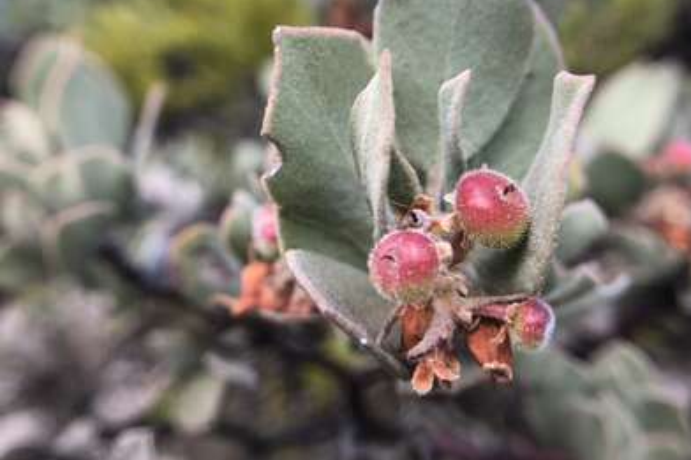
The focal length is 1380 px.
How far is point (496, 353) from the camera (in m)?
0.13
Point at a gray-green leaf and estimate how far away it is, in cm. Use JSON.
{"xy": [455, 29], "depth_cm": 14.4}
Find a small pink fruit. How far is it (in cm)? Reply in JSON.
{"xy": [490, 208], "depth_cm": 12.5}
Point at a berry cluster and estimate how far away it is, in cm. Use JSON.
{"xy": [448, 289], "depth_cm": 13.1}
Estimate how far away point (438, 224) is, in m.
0.13
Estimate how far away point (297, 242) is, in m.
0.14
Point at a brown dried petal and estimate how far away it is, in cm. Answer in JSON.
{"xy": [492, 349], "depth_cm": 12.9}
